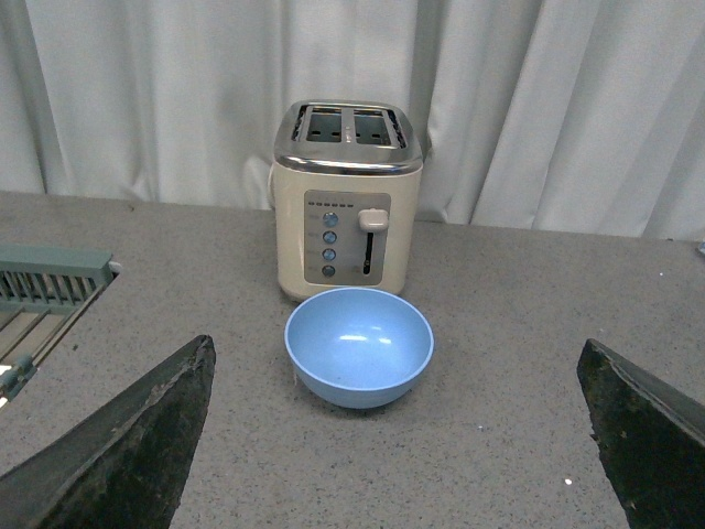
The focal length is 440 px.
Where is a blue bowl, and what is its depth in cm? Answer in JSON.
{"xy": [358, 342], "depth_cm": 46.3}
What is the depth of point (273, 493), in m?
0.327
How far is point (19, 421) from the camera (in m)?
0.370
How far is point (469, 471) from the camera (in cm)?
35.1
